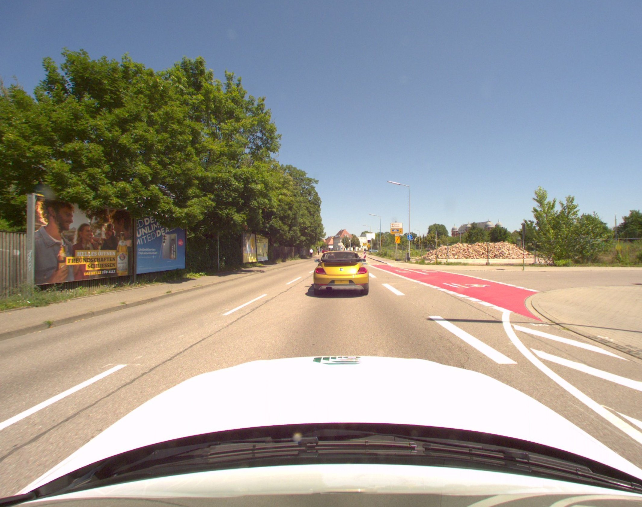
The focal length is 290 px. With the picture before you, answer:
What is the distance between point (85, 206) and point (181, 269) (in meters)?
6.48

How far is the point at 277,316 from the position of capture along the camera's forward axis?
706 centimetres

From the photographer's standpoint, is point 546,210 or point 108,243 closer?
point 108,243

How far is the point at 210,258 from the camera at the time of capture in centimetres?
1864

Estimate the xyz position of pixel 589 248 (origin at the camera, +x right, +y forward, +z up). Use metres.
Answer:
(20.65, 21.54, 0.38)

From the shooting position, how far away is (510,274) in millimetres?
16061

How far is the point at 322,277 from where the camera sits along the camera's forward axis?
28.5ft

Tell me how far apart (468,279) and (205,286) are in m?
12.4

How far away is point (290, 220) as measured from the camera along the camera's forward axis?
103ft

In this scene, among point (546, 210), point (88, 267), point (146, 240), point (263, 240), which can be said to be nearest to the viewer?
point (88, 267)

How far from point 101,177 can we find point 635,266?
31155 mm

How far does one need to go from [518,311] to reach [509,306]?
0.70m

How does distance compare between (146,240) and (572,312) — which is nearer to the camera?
(572,312)

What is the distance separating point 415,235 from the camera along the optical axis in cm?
3087

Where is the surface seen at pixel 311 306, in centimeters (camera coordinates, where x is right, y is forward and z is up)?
(-24, 805, -142)

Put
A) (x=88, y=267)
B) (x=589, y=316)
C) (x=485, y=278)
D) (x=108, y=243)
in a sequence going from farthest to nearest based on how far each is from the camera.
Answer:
1. (x=485, y=278)
2. (x=108, y=243)
3. (x=88, y=267)
4. (x=589, y=316)

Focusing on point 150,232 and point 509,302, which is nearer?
point 509,302

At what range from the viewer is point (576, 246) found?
22.4 meters

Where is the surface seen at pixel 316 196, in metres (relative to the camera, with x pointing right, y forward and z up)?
(-0.72, 48.01, 9.26)

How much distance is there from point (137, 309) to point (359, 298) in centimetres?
648

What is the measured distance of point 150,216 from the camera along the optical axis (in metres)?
11.6

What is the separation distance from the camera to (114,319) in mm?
7523

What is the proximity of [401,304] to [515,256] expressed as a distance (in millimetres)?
37580
